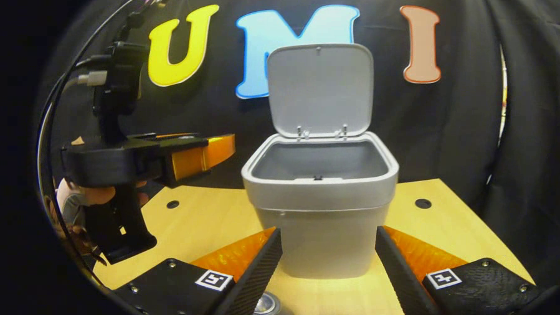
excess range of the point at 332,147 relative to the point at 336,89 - 58 millimetres.
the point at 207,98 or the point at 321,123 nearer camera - The point at 321,123.
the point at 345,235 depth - 267 millimetres.
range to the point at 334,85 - 339 millimetres.
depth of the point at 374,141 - 346 millimetres.
